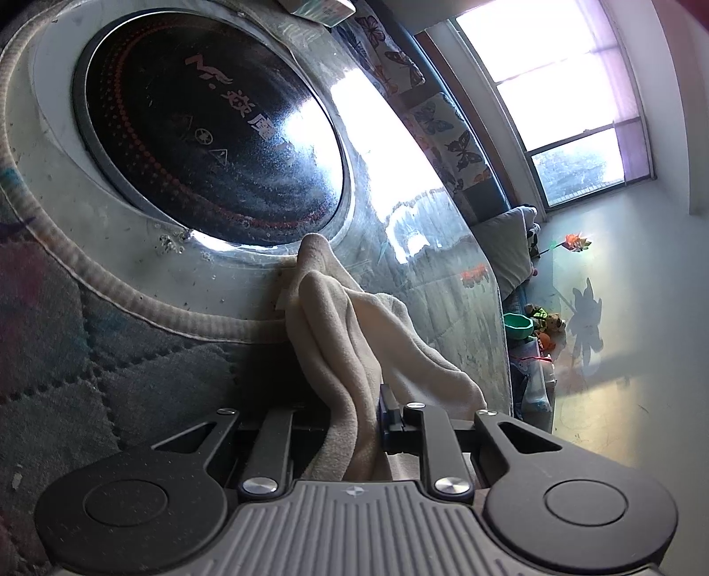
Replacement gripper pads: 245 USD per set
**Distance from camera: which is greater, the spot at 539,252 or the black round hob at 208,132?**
spot at 539,252

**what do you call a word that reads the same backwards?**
A palindrome

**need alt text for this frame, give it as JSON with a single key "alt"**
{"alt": "Gripper jaws at a beige cloth beside a round black glass panel, with a bright window behind"}

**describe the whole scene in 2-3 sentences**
A black two-jaw gripper is at a beige cloth lying at the edge of a shiny surface with a round black glass panel set in it. Dark quilted fabric covers the near side. The view is tilted, with patterned cushions, a bright window and a pale floor in the background.

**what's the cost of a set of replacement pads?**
245 USD

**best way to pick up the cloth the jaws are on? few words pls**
Pinch a fold and lift gently

